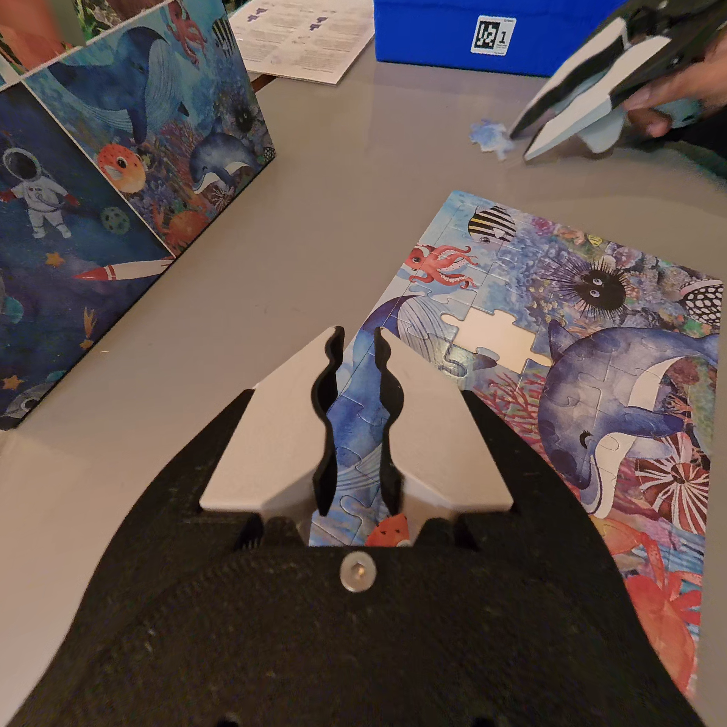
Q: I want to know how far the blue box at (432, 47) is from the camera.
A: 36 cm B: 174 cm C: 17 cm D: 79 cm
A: A: 36 cm
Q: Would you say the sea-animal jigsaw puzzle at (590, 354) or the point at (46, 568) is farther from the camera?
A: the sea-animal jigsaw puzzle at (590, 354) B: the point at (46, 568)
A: A: the sea-animal jigsaw puzzle at (590, 354)
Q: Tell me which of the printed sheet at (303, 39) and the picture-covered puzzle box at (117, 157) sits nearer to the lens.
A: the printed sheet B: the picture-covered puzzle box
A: B: the picture-covered puzzle box
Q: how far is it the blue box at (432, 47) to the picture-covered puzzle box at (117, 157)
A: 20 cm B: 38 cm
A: B: 38 cm
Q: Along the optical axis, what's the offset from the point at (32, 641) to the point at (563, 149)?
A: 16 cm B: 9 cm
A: A: 16 cm
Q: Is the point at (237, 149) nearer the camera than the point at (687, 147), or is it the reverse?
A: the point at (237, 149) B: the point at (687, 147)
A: A: the point at (237, 149)
